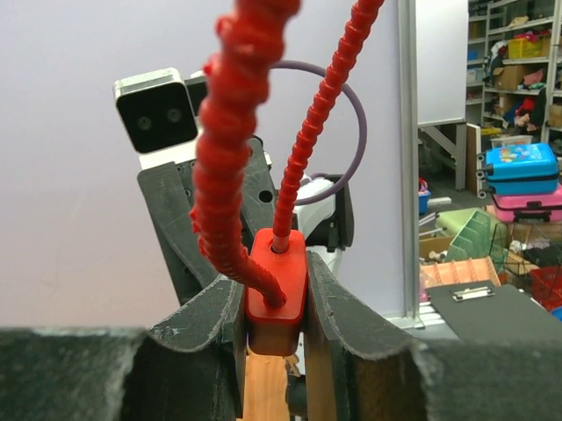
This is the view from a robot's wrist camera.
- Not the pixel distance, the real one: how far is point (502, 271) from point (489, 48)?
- 4421 millimetres
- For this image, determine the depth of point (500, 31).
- Its depth is about 5003 millimetres.
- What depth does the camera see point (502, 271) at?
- Estimated at 2071 millimetres.
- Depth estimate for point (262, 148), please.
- I'd say 223 millimetres.
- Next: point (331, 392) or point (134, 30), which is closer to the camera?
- Looks like point (331, 392).
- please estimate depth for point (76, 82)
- Approximately 724 millimetres.
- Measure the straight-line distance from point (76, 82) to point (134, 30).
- My estimate is 151 millimetres.
